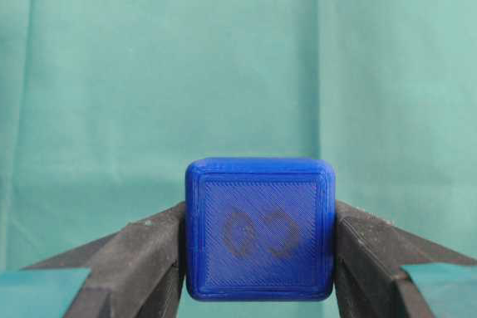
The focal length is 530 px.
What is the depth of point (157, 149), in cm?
43.5
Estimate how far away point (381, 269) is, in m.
0.111
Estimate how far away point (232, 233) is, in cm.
14.6
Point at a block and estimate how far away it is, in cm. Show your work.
Position in the image: (260, 228)
Edge pixels: (186, 229), (333, 229)
Size in pixels = 333 - 186 = 147 px
True size: about 4.1 cm
Depth = focal length * true size / size in pixels = 530 * 4.1 / 147 = 14.8 cm
